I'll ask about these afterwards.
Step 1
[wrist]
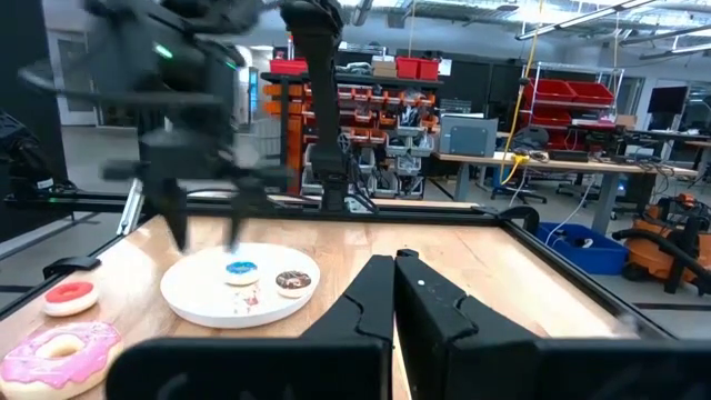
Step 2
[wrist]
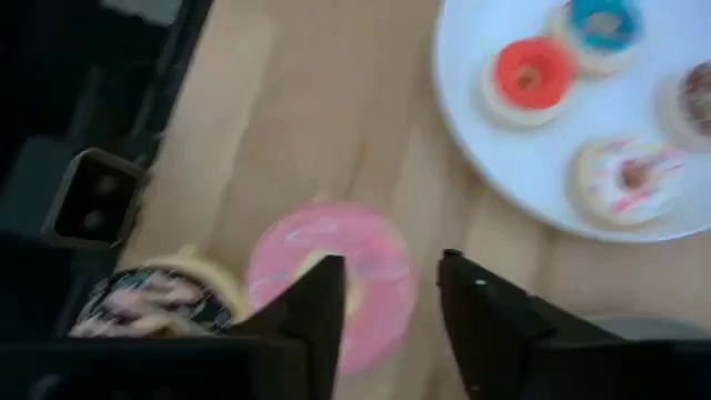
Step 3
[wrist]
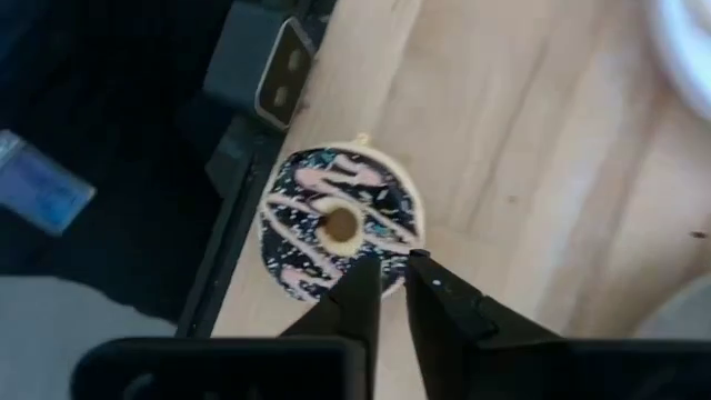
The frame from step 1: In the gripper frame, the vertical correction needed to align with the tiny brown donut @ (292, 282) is 8.0 inches down.
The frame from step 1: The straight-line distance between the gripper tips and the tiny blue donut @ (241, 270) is 16.1 inches.
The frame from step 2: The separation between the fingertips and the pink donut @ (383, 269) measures 2.4 inches.
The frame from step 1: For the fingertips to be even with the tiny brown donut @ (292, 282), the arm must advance 11.9 inches.
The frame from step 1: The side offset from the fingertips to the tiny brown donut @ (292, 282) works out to 3.8 inches to the left.
